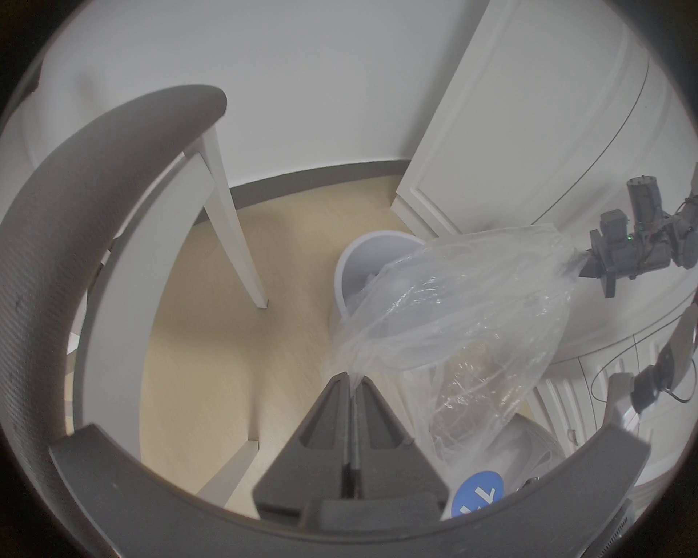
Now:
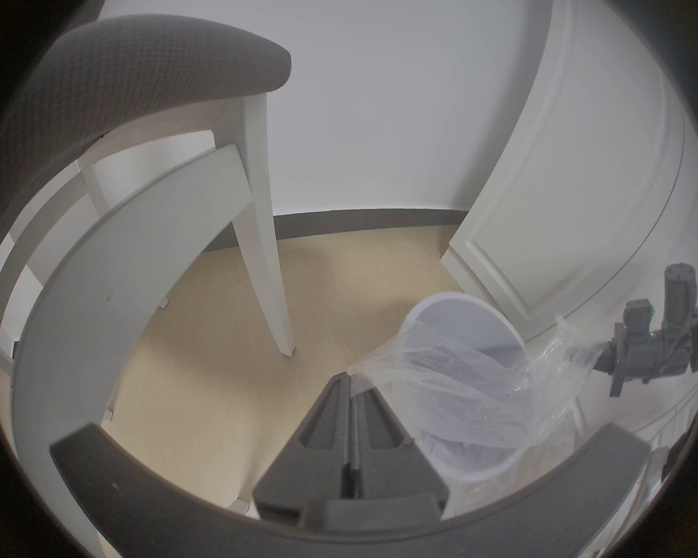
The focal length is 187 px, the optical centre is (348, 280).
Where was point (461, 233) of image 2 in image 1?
[405, 182]
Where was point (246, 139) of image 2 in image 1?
[206, 149]
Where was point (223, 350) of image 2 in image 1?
[207, 317]
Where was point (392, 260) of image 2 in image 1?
[344, 213]
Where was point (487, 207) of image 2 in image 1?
[427, 156]
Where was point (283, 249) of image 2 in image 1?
[242, 217]
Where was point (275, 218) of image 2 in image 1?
[231, 190]
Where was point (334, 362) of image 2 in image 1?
[303, 306]
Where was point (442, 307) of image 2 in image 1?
[377, 244]
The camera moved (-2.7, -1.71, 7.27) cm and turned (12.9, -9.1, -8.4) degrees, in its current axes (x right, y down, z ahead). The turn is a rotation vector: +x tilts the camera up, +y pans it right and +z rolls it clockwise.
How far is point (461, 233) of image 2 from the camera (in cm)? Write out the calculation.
Match in image 1: (405, 182)
Lens distortion: too large to triangulate
Depth ~ 54.2 cm
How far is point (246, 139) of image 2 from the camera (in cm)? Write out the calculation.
Match in image 1: (206, 149)
Lens distortion: too large to triangulate
Depth ~ 8.1 cm
